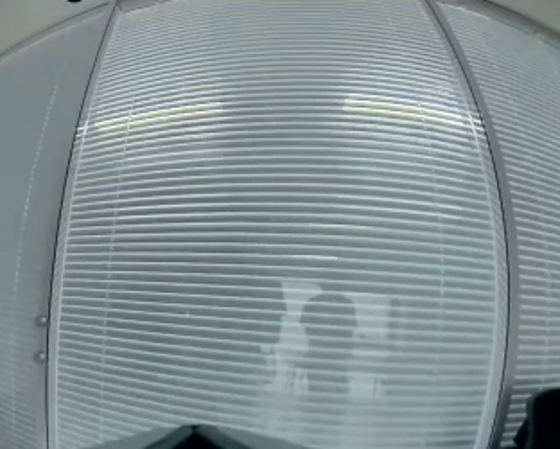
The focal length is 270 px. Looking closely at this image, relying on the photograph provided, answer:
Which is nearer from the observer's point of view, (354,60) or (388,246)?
(388,246)

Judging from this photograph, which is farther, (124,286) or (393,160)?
(393,160)

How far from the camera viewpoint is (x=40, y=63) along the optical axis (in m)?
0.80

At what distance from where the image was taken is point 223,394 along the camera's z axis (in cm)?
47.7

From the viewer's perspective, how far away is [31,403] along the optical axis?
421mm

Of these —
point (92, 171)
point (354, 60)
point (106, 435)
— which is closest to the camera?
point (106, 435)

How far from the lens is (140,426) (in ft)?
1.44

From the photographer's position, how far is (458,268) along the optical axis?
57.8 cm

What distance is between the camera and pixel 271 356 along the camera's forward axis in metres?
0.51

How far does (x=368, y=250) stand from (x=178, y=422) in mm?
554

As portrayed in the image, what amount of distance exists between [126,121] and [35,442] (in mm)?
959

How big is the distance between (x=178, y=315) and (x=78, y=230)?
0.36 metres

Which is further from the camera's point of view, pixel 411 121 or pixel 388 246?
pixel 411 121

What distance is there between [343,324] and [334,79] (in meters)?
0.60

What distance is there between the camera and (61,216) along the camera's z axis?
23.12 inches

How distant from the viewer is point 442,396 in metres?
0.50

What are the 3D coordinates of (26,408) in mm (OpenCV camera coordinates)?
(-681, 477, 413)

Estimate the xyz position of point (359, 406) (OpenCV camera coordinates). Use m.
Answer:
(0.184, 0.361, 0.485)

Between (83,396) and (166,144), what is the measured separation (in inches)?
26.31

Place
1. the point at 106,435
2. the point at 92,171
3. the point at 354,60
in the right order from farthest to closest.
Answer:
the point at 354,60 → the point at 92,171 → the point at 106,435

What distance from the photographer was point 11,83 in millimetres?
781

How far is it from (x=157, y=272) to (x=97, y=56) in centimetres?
81.0

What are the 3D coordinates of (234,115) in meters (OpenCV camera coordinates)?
(-0.104, -0.272, 0.673)
